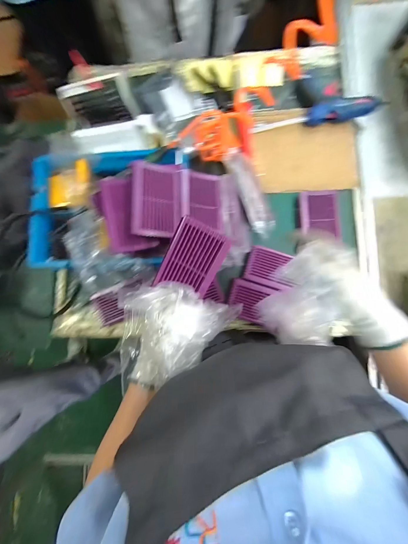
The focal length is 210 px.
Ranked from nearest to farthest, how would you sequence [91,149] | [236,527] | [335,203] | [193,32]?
1. [236,527]
2. [335,203]
3. [91,149]
4. [193,32]

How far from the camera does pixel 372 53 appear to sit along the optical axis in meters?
0.591

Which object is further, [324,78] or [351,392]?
[324,78]

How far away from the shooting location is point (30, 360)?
1286 mm

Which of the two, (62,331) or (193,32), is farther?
(193,32)

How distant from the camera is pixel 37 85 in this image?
1107mm

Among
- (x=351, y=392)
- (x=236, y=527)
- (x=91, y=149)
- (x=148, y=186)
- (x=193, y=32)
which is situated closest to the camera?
(x=236, y=527)

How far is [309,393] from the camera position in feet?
0.636

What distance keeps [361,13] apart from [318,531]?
106.4 centimetres

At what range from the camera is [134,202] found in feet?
1.345

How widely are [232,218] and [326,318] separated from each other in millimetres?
284

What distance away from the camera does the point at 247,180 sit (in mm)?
474

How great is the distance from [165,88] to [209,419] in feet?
2.545

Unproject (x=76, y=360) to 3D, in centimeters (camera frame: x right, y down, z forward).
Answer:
(-72.6, 50.6, 122.7)

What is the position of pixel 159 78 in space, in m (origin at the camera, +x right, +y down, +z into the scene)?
(-0.124, -0.539, 0.597)

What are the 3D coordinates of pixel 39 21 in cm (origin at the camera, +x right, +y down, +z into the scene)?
(-69.7, -106.5, 91.2)

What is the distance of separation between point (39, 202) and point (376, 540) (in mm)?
731

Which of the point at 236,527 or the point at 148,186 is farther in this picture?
the point at 148,186

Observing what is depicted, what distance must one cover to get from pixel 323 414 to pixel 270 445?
0.051 metres

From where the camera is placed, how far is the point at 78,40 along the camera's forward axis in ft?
3.442

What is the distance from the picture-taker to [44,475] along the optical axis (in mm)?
1265

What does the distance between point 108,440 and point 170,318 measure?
0.661 feet

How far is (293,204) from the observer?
1.783 feet
